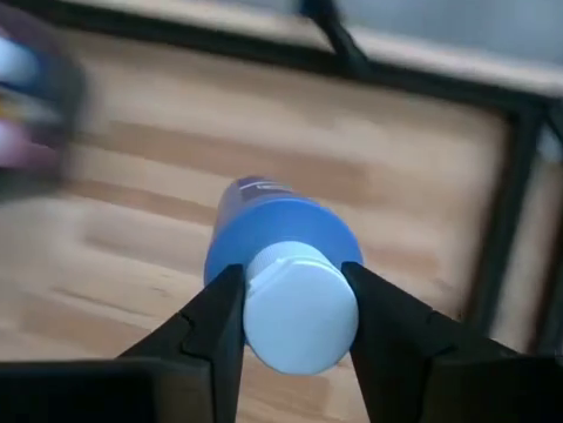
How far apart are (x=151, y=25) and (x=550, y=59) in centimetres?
31.8

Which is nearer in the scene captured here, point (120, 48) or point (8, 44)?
point (8, 44)

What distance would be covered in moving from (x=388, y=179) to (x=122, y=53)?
0.248 metres

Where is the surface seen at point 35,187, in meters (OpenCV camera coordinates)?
(-0.191, -0.019, 0.284)

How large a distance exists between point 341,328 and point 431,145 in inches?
10.21

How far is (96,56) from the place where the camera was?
319 mm

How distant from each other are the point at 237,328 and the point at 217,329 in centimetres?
1.4

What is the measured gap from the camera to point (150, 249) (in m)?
0.323

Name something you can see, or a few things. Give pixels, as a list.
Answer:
- blue paint bottle [278,240]

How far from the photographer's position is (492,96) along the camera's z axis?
296 millimetres

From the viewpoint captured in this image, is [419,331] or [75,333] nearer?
[419,331]

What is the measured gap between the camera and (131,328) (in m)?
0.326

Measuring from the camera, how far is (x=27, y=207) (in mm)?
327

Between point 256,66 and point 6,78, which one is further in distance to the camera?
point 256,66

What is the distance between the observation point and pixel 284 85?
314mm

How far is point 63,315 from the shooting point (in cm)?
32.8

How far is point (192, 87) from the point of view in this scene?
31.7 centimetres

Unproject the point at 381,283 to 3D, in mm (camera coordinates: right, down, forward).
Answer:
(23, 17, 90)
